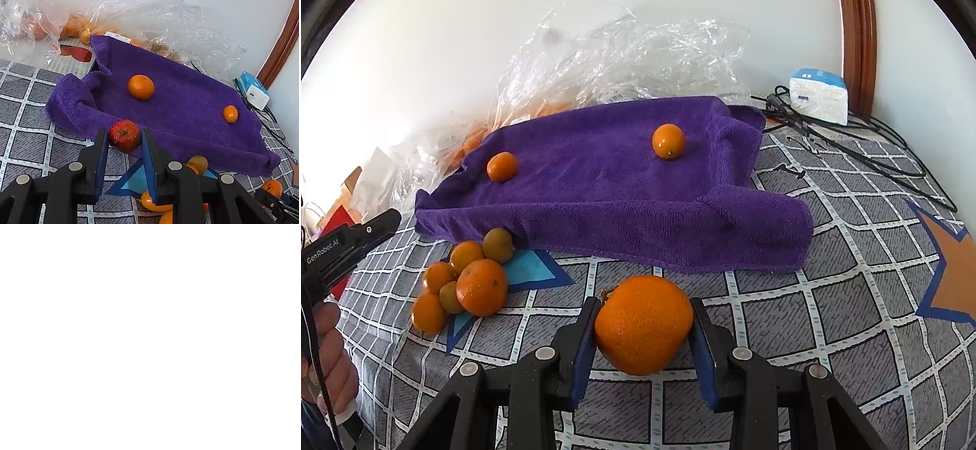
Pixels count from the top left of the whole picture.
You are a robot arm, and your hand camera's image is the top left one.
gripper aperture needed for the small red apple at <124, 136>? Roughly is fine.
Answer:
2 centimetres
Straight-line distance, the purple towel at <184, 107> to the small red apple at <124, 136>? Roughly is fine.
Answer:
21 centimetres
I'm trying to figure out if the small red apple at <124, 136> or the purple towel at <184, 107> is closer to the camera. Which?
Answer:
the small red apple
